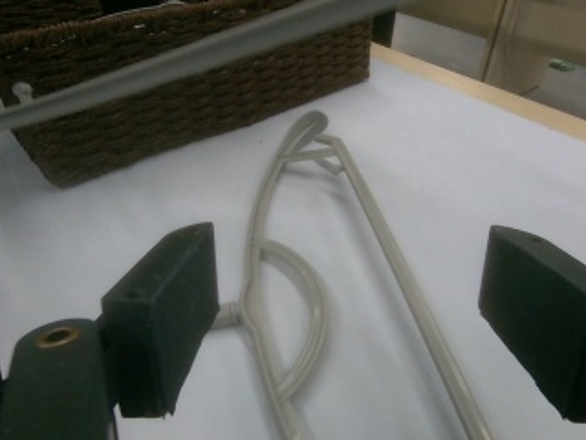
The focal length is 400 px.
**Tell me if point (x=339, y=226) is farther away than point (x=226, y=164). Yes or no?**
no

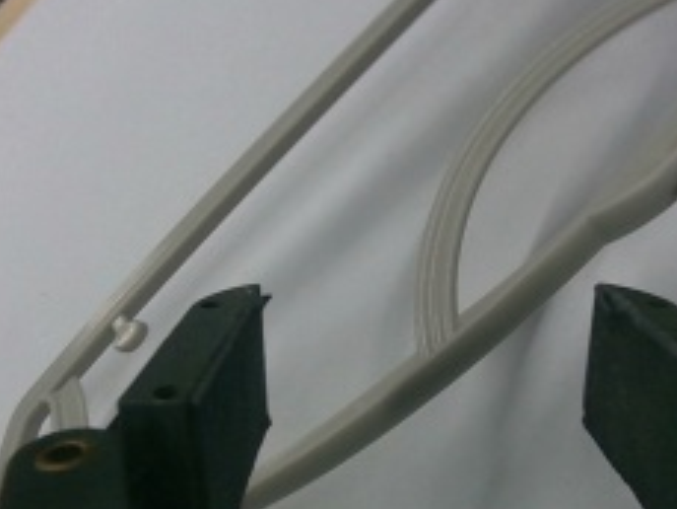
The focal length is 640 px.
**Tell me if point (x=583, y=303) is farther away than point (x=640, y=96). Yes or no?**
no

